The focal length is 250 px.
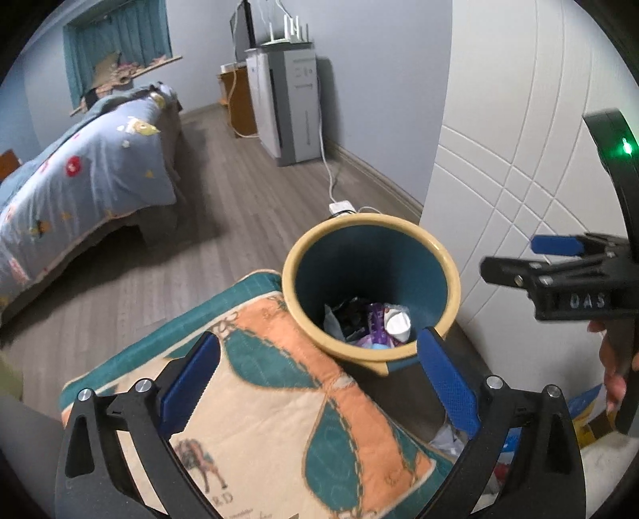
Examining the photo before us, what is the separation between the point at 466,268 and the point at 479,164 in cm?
22.5

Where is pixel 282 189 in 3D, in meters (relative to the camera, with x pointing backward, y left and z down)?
(-0.977, 0.156, -0.306)

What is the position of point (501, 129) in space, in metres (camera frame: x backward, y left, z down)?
(-0.268, -0.288, -0.213)

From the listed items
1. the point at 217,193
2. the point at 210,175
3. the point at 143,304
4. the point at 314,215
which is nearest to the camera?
the point at 143,304

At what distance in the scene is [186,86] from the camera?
6.856 ft

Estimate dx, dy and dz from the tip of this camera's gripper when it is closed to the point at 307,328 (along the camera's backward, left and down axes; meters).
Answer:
(-0.158, 0.015, 0.043)

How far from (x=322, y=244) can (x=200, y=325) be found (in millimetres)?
232

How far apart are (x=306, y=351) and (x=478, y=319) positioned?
0.416m

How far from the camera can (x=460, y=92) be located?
30.2 centimetres

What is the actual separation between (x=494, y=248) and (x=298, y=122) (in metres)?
0.961

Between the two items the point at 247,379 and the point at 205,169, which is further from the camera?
the point at 205,169

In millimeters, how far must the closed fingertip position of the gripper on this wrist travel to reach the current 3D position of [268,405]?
190

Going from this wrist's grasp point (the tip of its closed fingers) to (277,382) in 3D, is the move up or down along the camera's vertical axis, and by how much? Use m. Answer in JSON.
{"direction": "down", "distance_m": 0.107}

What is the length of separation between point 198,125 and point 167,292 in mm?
2109

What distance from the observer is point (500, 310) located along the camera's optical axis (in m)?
0.396

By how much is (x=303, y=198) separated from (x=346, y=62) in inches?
23.51

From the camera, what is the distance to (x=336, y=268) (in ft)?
1.501

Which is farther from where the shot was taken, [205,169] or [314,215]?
[205,169]

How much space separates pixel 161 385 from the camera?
6.6 cm

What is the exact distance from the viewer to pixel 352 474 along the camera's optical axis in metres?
0.190

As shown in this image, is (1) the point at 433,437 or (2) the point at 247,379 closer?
(2) the point at 247,379

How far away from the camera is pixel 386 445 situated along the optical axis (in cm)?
21.0

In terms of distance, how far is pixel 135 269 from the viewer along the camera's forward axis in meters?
0.725

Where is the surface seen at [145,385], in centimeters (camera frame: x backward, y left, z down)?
(-6.2, 6.1, 4.2)

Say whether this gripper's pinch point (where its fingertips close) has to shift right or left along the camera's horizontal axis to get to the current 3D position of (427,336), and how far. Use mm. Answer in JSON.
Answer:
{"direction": "right", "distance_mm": 48}

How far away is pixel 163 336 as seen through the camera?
11.74 inches

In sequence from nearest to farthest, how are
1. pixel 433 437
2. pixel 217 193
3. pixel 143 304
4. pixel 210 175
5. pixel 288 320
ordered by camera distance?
pixel 288 320, pixel 433 437, pixel 143 304, pixel 217 193, pixel 210 175
